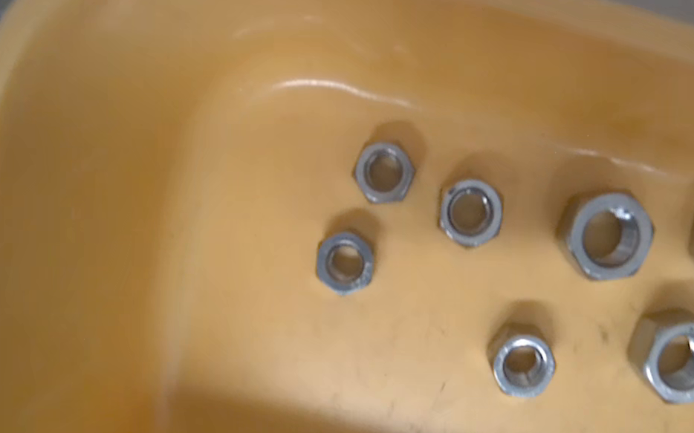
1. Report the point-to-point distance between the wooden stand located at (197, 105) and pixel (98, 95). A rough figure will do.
I don't see any wooden stand in this image.
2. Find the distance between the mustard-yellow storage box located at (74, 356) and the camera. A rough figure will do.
approx. 14cm
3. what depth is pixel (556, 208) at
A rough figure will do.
approx. 15cm
